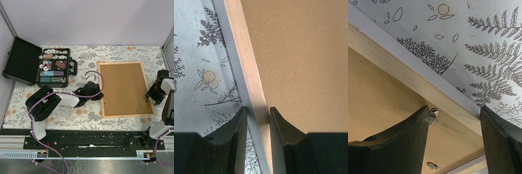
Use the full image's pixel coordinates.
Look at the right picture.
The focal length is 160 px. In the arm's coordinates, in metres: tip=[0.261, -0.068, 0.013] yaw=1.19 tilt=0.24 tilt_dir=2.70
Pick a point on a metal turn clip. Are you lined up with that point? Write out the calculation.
Metal turn clip: pixel (433, 113)
Where the gripper would land: (454, 108)
Gap right in the picture ≈ -0.021 m
Gap up in the picture ≈ -0.005 m
Picture right, in the arm's axes = (cos(yaw), sin(yaw)) = (cos(1.19), sin(1.19)) = (0.372, 0.928)
Picture up, in the arm's axes = (-sin(yaw), cos(yaw)) = (-0.928, 0.372)
Move = gap right × picture right + gap up × picture up = -0.021 × (0.372, 0.928) + (-0.005) × (-0.928, 0.372) = (-0.003, -0.021) m
Goal = tip + move = (0.261, -0.068) + (-0.003, -0.021) = (0.258, -0.089) m
Distance to move = √((-0.003)² + (-0.021)²) = 0.021 m
Lined up (within 0.02 m)? 0.021 ≥ 0.02, so no
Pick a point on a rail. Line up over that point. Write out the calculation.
Rail: pixel (382, 60)
Where the gripper would land: (454, 108)
Gap right in the picture ≈ -0.051 m
Gap up in the picture ≈ 0.053 m
Picture right, in the arm's axes = (cos(yaw), sin(yaw)) = (cos(1.19), sin(1.19)) = (0.372, 0.928)
Picture up, in the arm's axes = (-sin(yaw), cos(yaw)) = (-0.928, 0.372)
Move = gap right × picture right + gap up × picture up = -0.051 × (0.372, 0.928) + 0.053 × (-0.928, 0.372) = (-0.068, -0.028) m
Goal = tip + move = (0.261, -0.068) + (-0.068, -0.028) = (0.193, -0.096) m
Distance to move = √((-0.068)² + (-0.028)²) = 0.074 m
Lined up before moving (within 0.02 m)? 0.074 ≥ 0.02, so no
